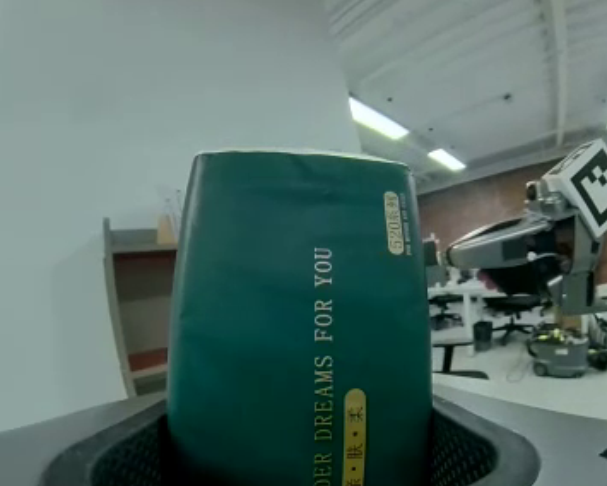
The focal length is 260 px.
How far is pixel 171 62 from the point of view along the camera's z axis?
64.3 centimetres

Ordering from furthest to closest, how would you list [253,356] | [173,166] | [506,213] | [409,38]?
[506,213], [409,38], [173,166], [253,356]

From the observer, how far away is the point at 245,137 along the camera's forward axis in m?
0.774

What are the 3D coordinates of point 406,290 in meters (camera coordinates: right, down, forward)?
(0.035, 0.016, 0.085)

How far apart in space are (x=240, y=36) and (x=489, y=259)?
107.3 cm

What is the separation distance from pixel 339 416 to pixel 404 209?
2.98 inches

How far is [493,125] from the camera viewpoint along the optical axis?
3.208 metres

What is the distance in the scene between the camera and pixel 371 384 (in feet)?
0.254

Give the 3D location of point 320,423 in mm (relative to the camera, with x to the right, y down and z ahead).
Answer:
(6, 59, 74)

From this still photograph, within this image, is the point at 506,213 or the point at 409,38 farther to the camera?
the point at 506,213

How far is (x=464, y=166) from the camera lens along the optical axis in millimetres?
4027

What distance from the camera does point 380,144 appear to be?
3623mm

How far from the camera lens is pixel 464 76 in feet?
7.264

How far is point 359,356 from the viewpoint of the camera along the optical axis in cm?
8.0

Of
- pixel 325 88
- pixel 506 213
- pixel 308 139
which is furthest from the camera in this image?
pixel 506 213

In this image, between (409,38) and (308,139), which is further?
(409,38)

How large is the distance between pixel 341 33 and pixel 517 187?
4.282 m

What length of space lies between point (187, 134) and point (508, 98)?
3734mm

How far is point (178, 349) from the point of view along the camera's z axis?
3.07 inches

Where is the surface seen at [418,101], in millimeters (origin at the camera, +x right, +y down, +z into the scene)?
(1321, -1642, 2698)

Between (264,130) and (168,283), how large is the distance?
1.872 feet

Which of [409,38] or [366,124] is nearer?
[409,38]

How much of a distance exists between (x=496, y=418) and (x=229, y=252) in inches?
4.13
